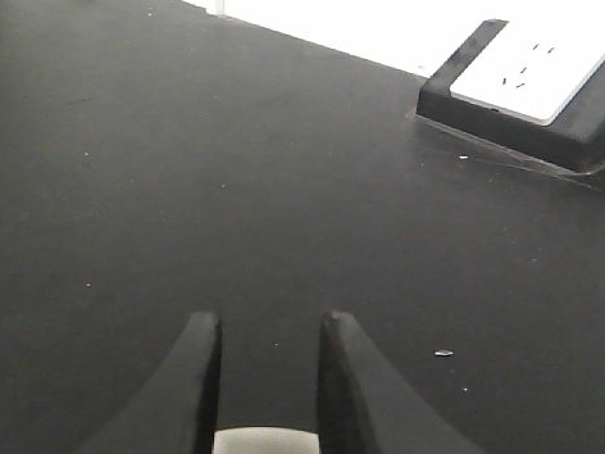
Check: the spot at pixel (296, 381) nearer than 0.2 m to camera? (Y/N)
N

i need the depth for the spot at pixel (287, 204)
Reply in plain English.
0.408 m, roughly.

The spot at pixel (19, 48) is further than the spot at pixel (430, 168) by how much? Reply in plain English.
0.230 m behind.

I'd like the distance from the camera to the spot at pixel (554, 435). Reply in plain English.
0.256 m from the camera.

